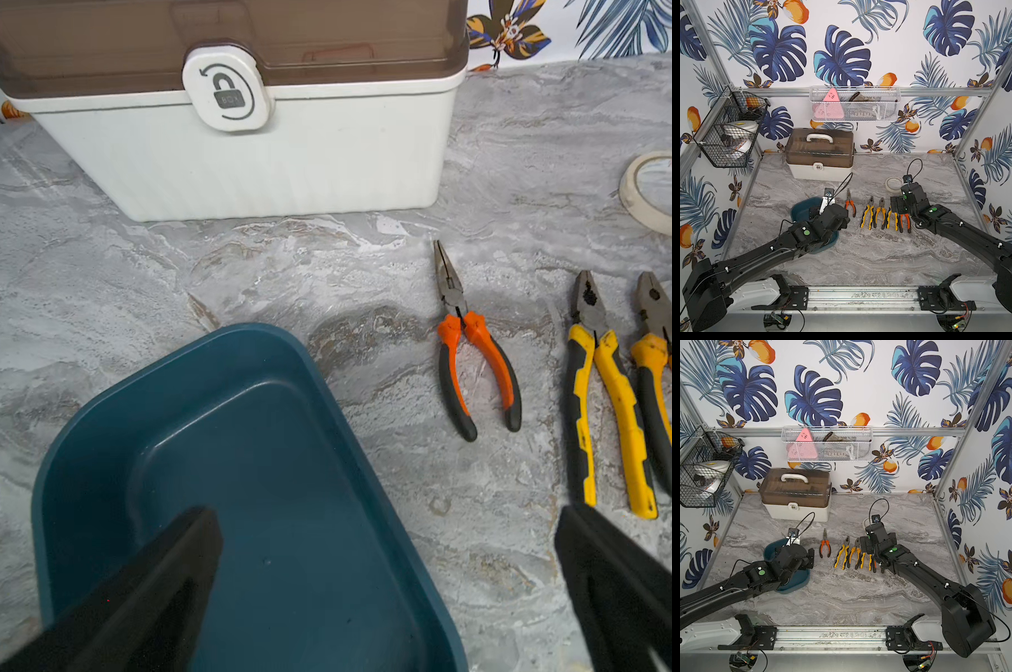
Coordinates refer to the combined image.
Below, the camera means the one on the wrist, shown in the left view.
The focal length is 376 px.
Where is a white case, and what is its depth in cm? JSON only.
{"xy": [254, 152], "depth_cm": 29.9}
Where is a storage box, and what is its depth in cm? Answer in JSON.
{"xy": [267, 465], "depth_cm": 26.6}
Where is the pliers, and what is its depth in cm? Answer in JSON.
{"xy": [657, 314], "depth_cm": 29.8}
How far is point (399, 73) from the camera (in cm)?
24.9
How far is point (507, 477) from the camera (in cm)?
26.1
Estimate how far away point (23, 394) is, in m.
0.298
